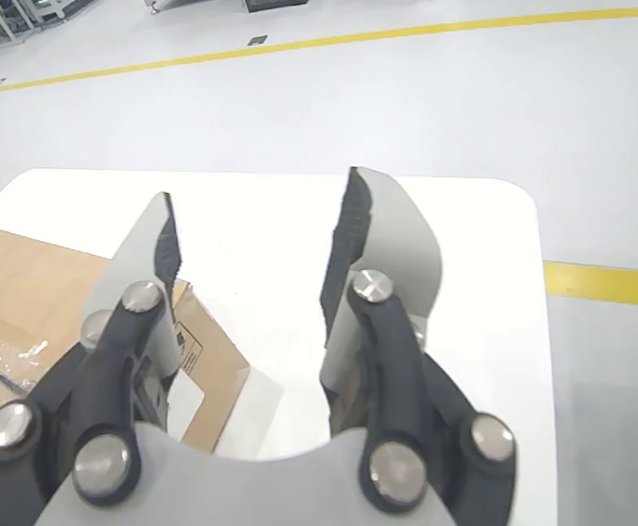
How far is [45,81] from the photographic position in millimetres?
2710

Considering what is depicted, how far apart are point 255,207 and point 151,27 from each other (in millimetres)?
3339

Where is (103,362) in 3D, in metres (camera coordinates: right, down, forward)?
(-0.040, 0.019, 0.071)

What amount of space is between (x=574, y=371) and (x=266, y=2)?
9.323ft

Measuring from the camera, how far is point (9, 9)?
11.917 feet

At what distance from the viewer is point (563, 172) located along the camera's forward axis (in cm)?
129.1

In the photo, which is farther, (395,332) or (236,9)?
(236,9)

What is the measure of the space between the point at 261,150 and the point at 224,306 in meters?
1.291

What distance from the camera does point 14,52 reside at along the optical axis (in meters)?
3.428

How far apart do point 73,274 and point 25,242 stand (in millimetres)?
101

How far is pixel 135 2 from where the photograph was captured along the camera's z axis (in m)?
3.491

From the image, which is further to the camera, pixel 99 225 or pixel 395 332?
pixel 99 225

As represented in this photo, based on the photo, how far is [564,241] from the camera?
1.151 metres

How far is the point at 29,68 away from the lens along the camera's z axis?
2.996m

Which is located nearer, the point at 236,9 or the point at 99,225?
the point at 99,225

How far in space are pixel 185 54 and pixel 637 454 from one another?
2836mm

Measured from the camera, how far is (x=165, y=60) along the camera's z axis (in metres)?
2.444

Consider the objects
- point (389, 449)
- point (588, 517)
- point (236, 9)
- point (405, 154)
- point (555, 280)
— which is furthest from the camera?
point (236, 9)

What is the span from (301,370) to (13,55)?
16.104 feet

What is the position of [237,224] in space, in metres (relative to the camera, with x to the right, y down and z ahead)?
(-0.121, -0.055, 0.557)

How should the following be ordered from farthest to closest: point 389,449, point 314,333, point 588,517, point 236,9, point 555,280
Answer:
point 236,9, point 555,280, point 588,517, point 314,333, point 389,449

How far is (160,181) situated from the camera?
65.1 cm

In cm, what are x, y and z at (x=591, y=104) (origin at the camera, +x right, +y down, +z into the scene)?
(99.8, -57.2, 144.8)
